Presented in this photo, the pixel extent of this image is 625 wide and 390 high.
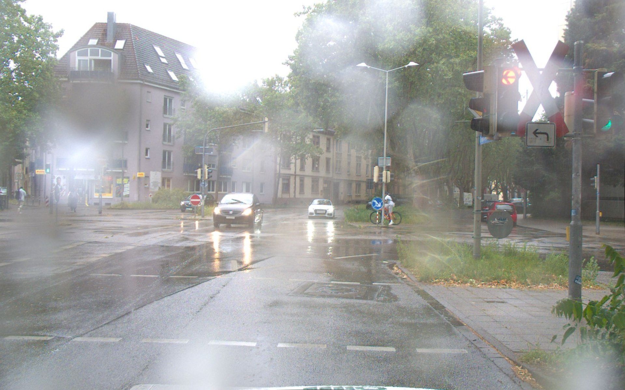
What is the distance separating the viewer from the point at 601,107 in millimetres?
6961

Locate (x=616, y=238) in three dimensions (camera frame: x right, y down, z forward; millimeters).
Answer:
(3837, 568, 6751)

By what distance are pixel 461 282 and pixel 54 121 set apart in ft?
115

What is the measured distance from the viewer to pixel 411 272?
10.1 m

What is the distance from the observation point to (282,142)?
6460 centimetres

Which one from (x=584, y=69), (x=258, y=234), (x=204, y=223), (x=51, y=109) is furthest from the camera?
(x=51, y=109)

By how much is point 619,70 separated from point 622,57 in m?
0.28

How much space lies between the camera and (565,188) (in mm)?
44840

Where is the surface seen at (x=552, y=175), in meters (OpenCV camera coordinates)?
(17.44, -1.17, 39.09)

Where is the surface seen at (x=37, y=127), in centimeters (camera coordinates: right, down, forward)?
(-1818, -398, 3409)

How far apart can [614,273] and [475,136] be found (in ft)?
18.7

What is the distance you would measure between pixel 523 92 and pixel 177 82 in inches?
2137

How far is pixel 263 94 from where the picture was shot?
65728mm

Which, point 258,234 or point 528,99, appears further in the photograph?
point 258,234

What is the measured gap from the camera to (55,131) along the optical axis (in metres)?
37.1

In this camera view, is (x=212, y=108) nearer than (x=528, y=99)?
No

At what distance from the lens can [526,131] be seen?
23.0 ft

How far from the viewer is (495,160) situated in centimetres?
726

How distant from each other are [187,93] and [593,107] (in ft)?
166

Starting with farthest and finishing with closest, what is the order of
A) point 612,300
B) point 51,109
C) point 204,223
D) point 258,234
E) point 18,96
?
point 18,96 > point 51,109 > point 204,223 > point 258,234 > point 612,300

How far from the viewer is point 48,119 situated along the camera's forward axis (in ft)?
128

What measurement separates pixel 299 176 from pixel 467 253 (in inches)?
2643
